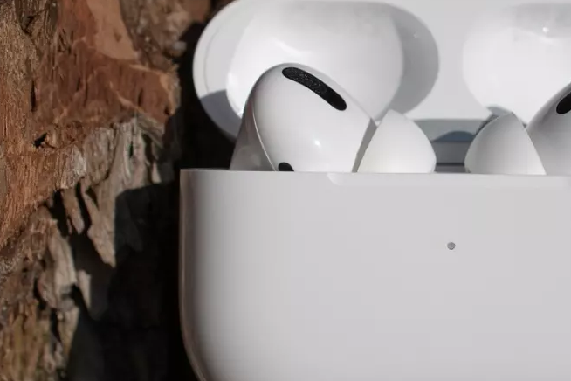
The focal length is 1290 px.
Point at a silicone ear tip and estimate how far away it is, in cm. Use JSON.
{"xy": [503, 148], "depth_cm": 14.6}
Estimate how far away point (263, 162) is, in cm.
14.8
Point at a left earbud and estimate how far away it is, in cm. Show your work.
Pixel: (323, 130)
Opposite edges: (244, 113), (434, 153)
Size in the image = sqrt((434 - 244)**2 + (153 - 113)**2) = 194 px
Actual size ~ 2.2 cm
Depth = focal length * actual size / size in the image = 1290 * 2.2 / 194 = 14.6 cm
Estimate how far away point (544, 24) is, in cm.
16.8
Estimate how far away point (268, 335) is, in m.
0.146
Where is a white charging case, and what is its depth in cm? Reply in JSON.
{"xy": [449, 238], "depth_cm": 14.5}
